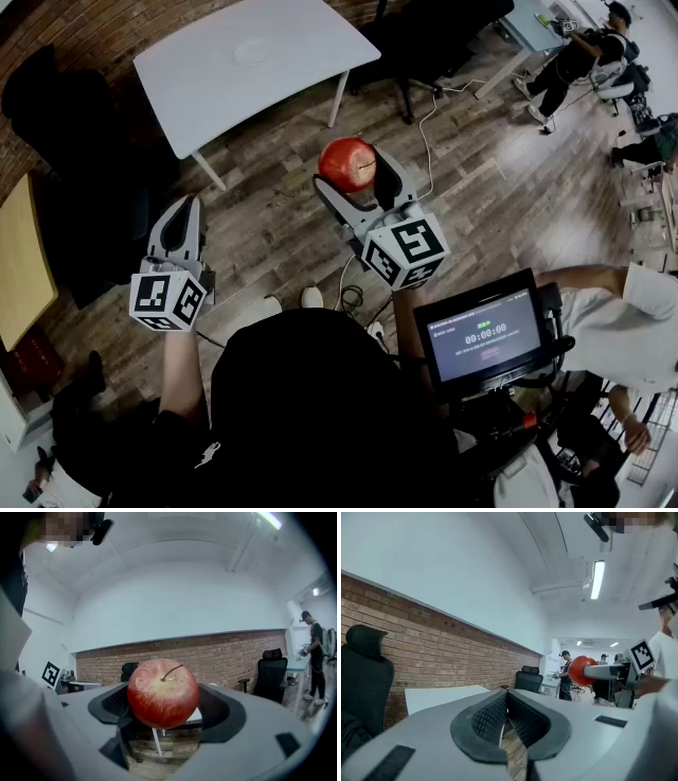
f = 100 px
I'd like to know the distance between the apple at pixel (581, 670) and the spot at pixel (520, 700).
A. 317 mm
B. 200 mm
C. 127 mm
B
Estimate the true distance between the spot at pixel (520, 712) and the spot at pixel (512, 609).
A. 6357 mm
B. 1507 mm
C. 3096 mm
B
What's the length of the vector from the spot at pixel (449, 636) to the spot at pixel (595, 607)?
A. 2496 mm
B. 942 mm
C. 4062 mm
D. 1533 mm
C
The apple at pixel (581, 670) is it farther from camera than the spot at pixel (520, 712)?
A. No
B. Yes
B
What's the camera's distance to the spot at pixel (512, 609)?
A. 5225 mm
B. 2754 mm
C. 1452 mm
C
